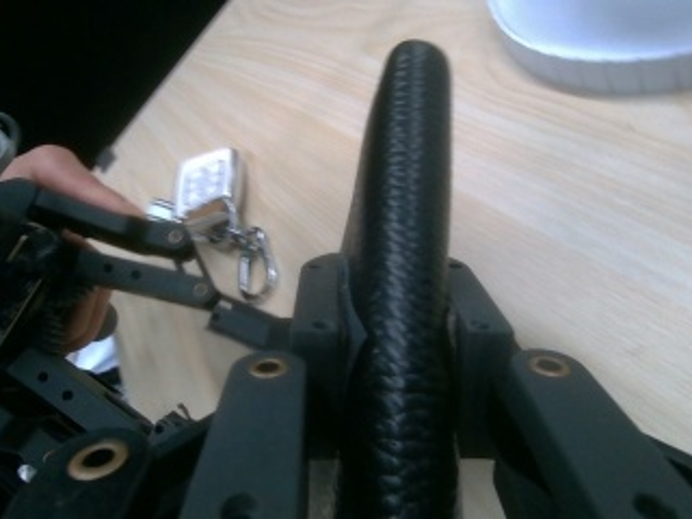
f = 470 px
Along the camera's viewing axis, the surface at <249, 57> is 15 inches out.
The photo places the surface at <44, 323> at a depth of 6 inches.
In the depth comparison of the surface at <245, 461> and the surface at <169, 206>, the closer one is the surface at <245, 461>.
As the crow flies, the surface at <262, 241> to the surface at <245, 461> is 8 inches.
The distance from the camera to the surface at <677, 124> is 6 inches.
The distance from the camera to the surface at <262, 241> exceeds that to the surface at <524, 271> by 4 inches.
